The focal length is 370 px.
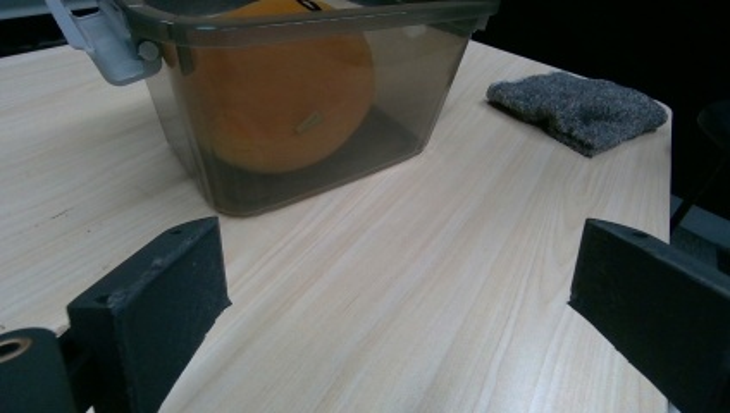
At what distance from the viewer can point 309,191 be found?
0.877 ft

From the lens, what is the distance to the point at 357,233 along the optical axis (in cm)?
25.2

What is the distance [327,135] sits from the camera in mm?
242

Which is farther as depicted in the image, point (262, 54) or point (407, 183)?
point (407, 183)

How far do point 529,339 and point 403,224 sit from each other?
10.5 cm

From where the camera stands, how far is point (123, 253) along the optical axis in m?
0.218

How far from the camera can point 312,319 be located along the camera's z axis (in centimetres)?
20.1

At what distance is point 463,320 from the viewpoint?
211 mm

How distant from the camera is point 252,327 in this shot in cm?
19.3

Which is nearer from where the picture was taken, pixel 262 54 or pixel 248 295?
pixel 262 54

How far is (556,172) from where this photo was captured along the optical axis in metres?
0.337

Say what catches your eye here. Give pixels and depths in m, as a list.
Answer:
- grey latch (98,38): 0.181 m

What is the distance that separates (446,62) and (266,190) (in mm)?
156

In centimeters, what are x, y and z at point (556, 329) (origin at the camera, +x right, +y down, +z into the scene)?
(11.2, 7.2, 21.4)

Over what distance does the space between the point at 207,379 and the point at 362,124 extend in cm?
17.5

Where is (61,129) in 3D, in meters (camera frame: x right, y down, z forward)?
(-0.244, -0.061, 0.299)

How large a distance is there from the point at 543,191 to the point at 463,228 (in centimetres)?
9.4

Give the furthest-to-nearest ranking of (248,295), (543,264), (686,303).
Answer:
(543,264) > (248,295) > (686,303)
